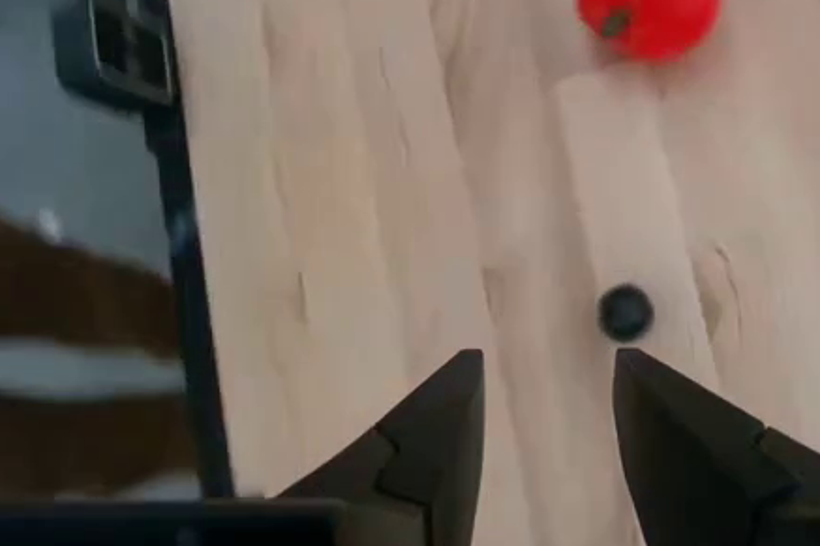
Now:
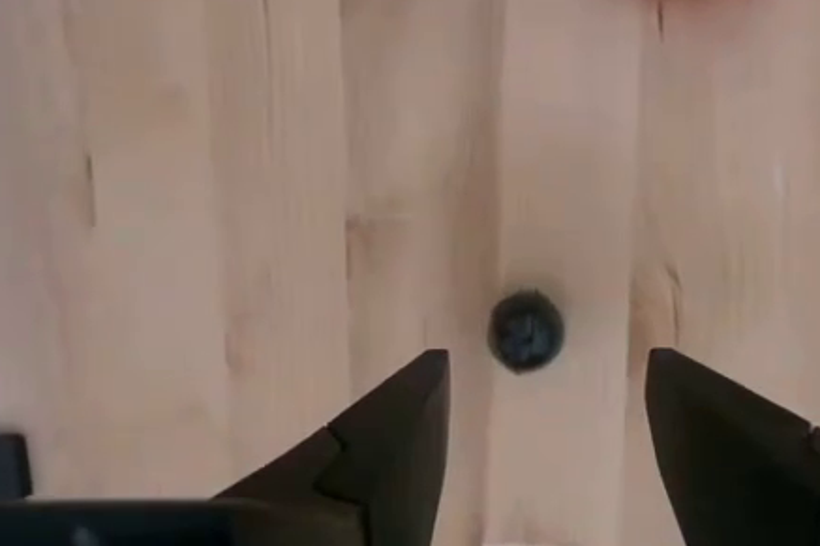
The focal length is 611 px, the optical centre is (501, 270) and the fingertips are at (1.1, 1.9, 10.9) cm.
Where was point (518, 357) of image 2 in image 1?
[624, 329]
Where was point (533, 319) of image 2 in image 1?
[628, 300]
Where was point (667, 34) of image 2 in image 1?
[670, 107]
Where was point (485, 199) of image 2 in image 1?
[576, 232]
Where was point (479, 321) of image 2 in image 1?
[590, 312]
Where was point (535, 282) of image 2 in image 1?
[625, 277]
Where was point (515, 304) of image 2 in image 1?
[613, 294]
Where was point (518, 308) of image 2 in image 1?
[617, 295]
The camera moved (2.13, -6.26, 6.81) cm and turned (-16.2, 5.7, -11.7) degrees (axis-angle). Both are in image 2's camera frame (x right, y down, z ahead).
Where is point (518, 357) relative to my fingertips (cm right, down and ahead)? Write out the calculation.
Same point in image 1: (624, 329)
Lens distortion: small
Without the rotation = (624, 329) rotated by (16.2, -5.7, 11.7) degrees = (566, 174)
Shift in y = 174 - 357 = -183 px
Pixels from centre = 174 - 270 = -96 px
Depth = (focal length * move down - pixels from centre * move ahead) / shift = (611 * (-6.26) - (-96) * 6.81) / (-183) = (-3824.86 - (-653.76)) / (-183) = -3171.1 / (-183) = 17.3 cm
Right of the camera = (x - centre x) * depth / focal length = (518 - 501) * 17.3 / 611 = 0.5 cm
Down from the camera = (y - centre y) * depth / focal length = (357 - 270) * 17.3 / 611 = 2.5 cm
From the fingertips = (right, down, depth) - fingertips = (0.5, 2.5, 17.3) - (1.1, 1.9, 10.9) = (-0.6, 0.6, 6.4) cm
Between the fingers? no
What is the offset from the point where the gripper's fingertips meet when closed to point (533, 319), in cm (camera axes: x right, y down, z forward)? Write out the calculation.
Same point in image 1: (628, 300)
Lens distortion: small
Without the rotation = (628, 300) rotated by (16.2, -5.7, 11.7) degrees = (577, 146)
Shift in y = 146 - 319 = -173 px
Pixels from centre = 146 - 270 = -124 px
Depth = (focal length * move down - pixels from centre * move ahead) / shift = (611 * (-6.26) - (-124) * 6.81) / (-173) = (-3824.86 - (-844.44)) / (-173) = -2980.42 / (-173) = 17.2 cm
Right of the camera = (x - centre x) * depth / focal length = (533 - 501) * 17.2 / 611 = 0.9 cm
Down from the camera = (y - centre y) * depth / focal length = (319 - 270) * 17.2 / 611 = 1.4 cm
From the fingertips = (right, down, depth) - fingertips = (0.9, 1.4, 17.2) - (1.1, 1.9, 10.9) = (-0.2, -0.5, 6.3) cm
Between the fingers? no
